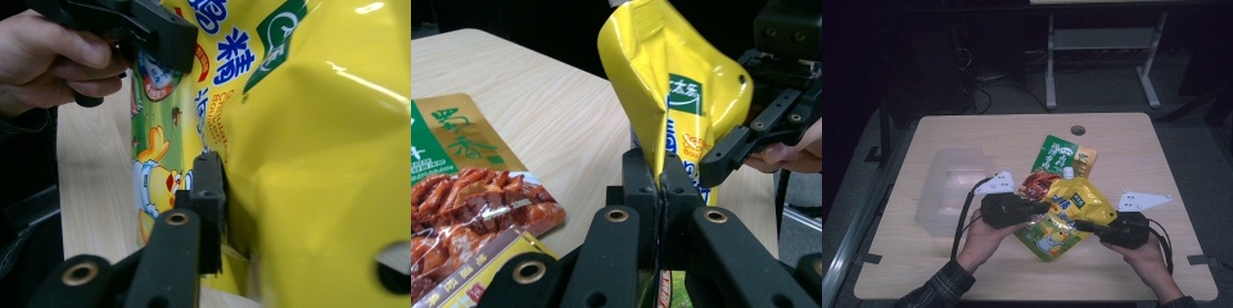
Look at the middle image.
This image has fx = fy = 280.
range to the spot at (791, 261): 104.5 cm
depth separation the spot at (658, 204) to the spot at (537, 228): 16.1 cm
larger camera distance the spot at (764, 212) or the spot at (535, 236): the spot at (764, 212)
closer to viewer the spot at (684, 230) vs the spot at (423, 294): the spot at (684, 230)
estimated 3D distance, the spot at (423, 294) to the spot at (535, 236): 8.2 cm
